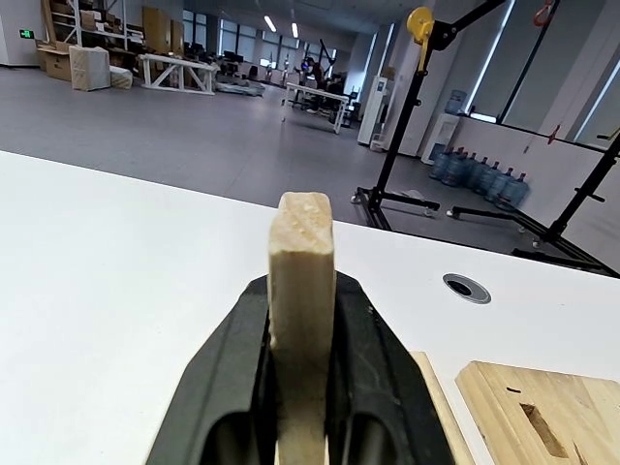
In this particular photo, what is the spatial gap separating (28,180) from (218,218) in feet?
0.800

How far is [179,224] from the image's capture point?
14.34 inches

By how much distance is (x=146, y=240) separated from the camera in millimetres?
322

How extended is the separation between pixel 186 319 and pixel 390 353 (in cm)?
21.7

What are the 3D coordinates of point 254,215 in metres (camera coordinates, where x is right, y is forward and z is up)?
(-0.082, 0.430, 0.056)

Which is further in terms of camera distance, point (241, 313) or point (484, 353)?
point (484, 353)

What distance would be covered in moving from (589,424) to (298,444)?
246 millimetres

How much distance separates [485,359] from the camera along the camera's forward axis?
273 mm

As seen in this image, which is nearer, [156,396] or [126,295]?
[156,396]

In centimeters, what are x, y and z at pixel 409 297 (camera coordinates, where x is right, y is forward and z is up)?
(11.3, 33.4, -5.0)

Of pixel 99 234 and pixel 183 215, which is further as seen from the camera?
pixel 183 215

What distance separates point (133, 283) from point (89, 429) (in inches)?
5.09

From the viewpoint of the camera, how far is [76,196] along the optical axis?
36.9 centimetres

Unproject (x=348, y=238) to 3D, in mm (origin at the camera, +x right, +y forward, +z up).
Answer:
(56, 429, 22)

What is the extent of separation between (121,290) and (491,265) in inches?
18.98

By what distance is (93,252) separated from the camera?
0.288 metres

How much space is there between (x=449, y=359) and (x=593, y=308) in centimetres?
30.1

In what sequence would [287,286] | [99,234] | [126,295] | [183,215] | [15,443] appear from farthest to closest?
1. [183,215]
2. [99,234]
3. [126,295]
4. [15,443]
5. [287,286]

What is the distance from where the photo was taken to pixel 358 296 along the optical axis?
2.95 inches

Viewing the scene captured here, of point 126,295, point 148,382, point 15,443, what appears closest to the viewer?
point 15,443

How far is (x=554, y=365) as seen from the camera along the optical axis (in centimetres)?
28.8

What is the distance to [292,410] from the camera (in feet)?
0.226

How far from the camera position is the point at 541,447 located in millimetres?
179
